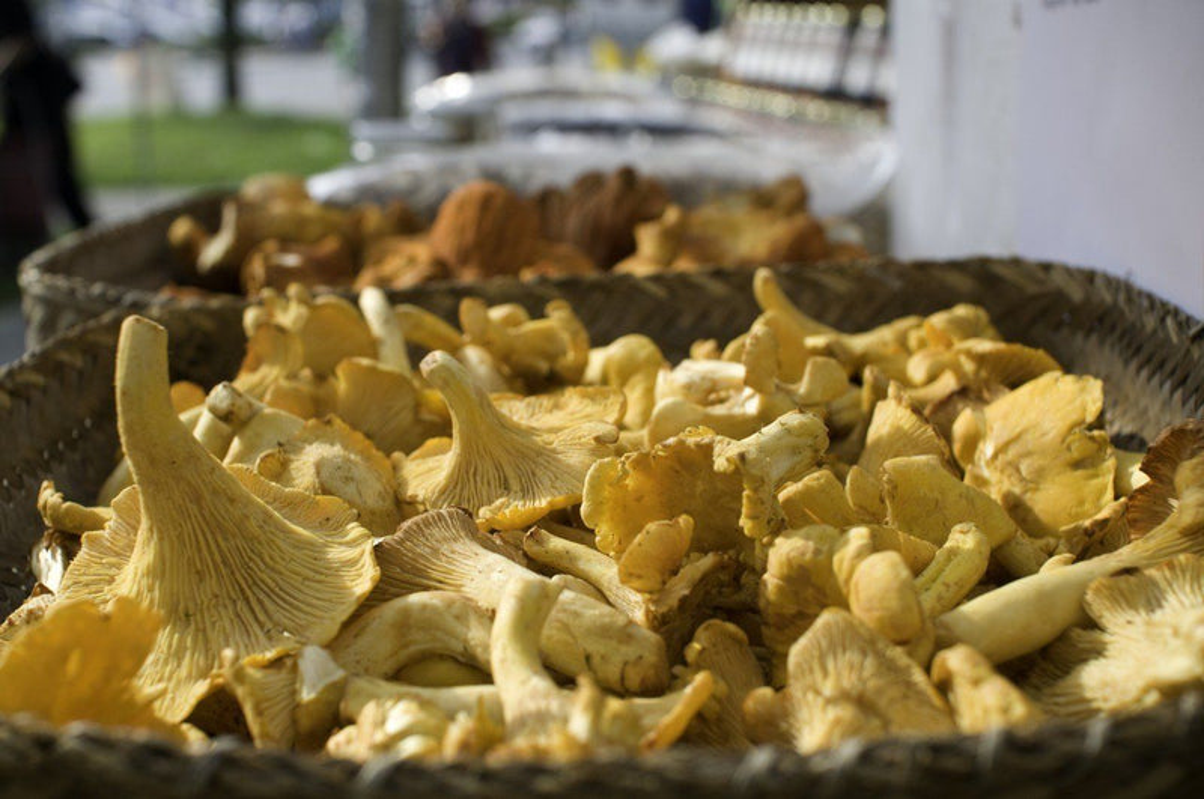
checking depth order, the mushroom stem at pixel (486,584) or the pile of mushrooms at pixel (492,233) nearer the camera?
The mushroom stem
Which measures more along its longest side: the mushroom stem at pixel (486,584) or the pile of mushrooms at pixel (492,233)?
The pile of mushrooms
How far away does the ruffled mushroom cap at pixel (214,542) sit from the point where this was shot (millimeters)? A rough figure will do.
Roughly 458 mm
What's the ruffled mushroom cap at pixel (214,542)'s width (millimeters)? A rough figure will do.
Roughly 63 mm
